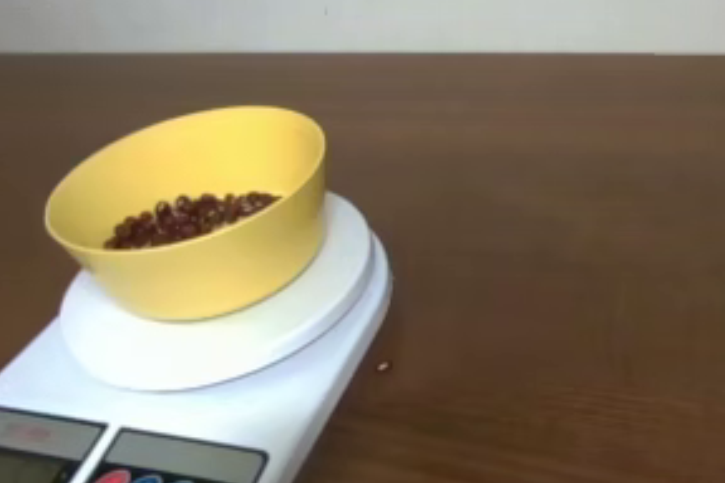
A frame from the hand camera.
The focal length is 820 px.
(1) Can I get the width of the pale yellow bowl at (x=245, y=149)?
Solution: About 4.6 in across.
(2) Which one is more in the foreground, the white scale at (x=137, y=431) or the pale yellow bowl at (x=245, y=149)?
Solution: The nearer one is the white scale.
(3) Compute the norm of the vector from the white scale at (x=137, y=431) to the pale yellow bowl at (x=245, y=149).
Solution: The distance is about 5.7 in.
